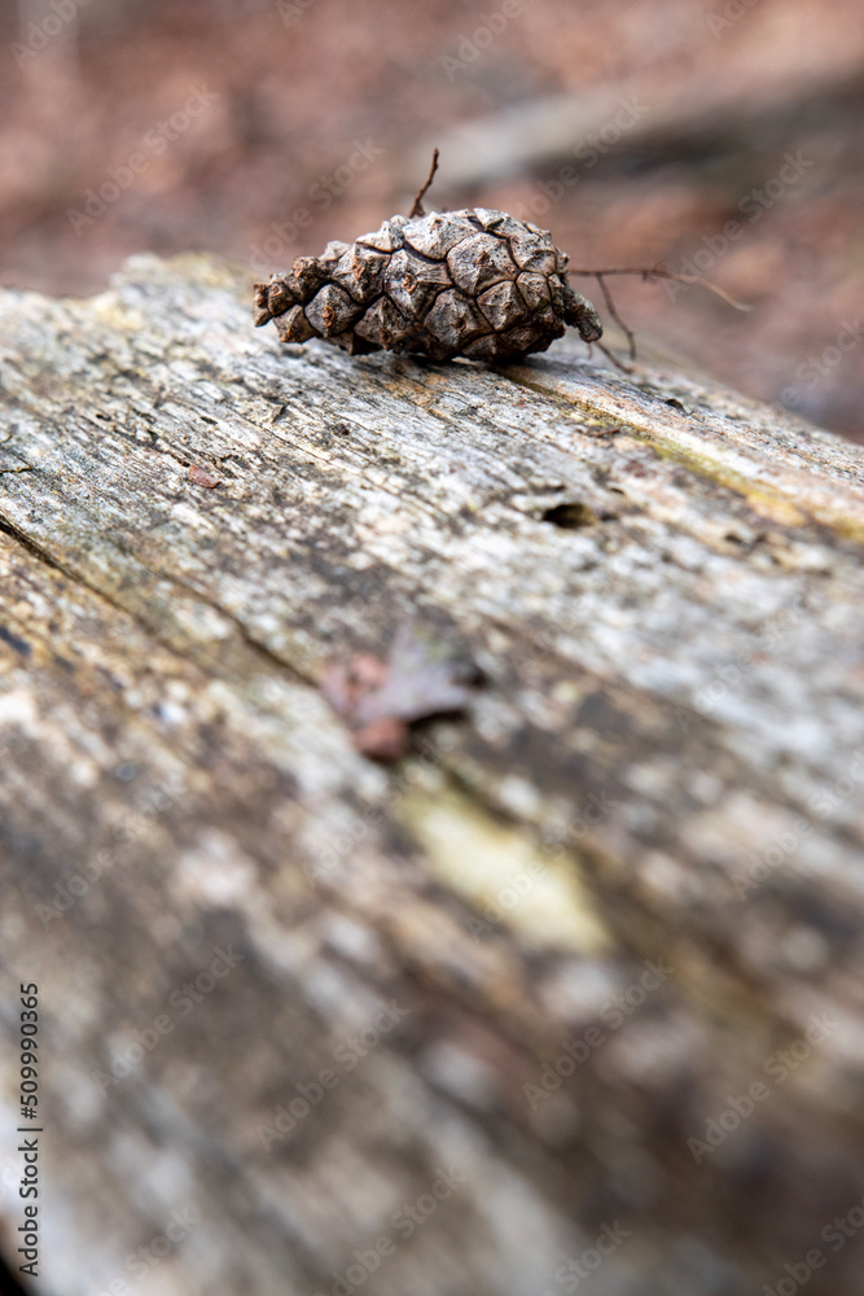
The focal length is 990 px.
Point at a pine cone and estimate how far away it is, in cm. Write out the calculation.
Location: (433, 290)
Opposite edges: (257, 296), (578, 293)
Size in the image = √((578 - 257)² + (296 - 293)²) = 321 px
Real size ≈ 4.8 cm
Distance from the camera = focal length × real size / size in the image = 990 × 4.8 / 321 = 14.8 cm
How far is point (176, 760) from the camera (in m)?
0.112
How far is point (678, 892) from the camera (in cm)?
10.1
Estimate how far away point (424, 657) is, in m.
0.114
